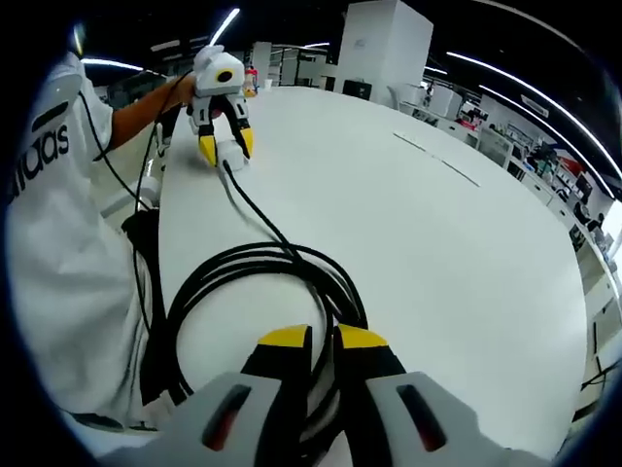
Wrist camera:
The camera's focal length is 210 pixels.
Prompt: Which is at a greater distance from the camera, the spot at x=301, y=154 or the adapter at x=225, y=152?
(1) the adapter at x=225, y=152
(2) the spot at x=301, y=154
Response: (2) the spot at x=301, y=154

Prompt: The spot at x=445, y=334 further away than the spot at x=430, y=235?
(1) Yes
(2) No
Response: (2) No

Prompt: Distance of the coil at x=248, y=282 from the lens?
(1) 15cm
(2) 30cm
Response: (1) 15cm

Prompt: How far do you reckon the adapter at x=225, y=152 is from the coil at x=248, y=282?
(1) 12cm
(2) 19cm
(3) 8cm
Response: (2) 19cm

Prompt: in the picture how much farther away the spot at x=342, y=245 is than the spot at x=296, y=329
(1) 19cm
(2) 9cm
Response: (2) 9cm

